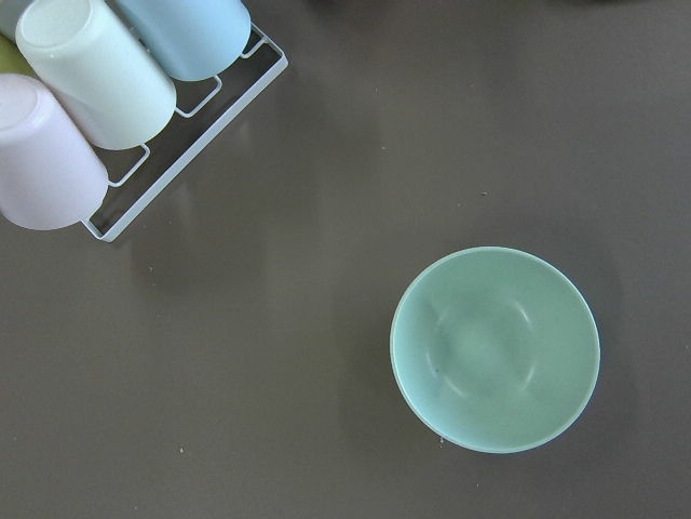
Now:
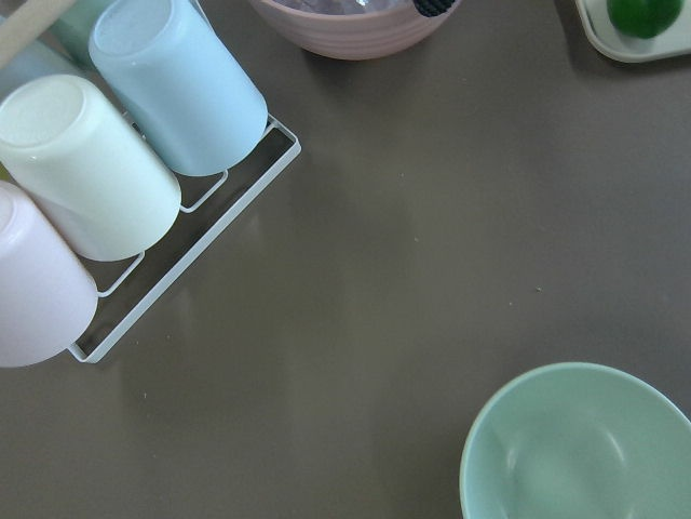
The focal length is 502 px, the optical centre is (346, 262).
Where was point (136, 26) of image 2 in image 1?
out of view
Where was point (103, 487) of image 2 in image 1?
[116, 340]
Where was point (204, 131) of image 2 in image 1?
[192, 39]
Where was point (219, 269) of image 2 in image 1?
[213, 168]
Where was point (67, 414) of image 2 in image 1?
[87, 283]
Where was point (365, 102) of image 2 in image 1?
[347, 20]
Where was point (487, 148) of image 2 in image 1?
[453, 66]
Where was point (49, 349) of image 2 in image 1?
[67, 220]
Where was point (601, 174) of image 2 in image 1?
[553, 93]
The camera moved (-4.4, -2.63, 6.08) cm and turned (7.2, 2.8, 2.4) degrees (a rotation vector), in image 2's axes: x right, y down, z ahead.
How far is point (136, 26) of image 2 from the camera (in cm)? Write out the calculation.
Same point in image 1: out of view, so can't triangulate
Depth by eye ≈ 25.0 cm
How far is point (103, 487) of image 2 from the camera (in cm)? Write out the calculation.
Same point in image 1: (116, 340)
Lens distortion: small
Corrected for the turn = (116, 340) rotated by (-7.2, -2.8, -2.4) degrees = (83, 420)
Parallax in y = 420 - 487 = -67 px
Pixels from centre = 420 - 262 = 158 px
Depth = (focal length × move down - pixels from centre × move ahead) / parallax = (502 × (-2.63) - 158 × 6.08) / (-67) = (-1320.26 - 960.64) / (-67) = -2280.9 / (-67) = 34.0 cm
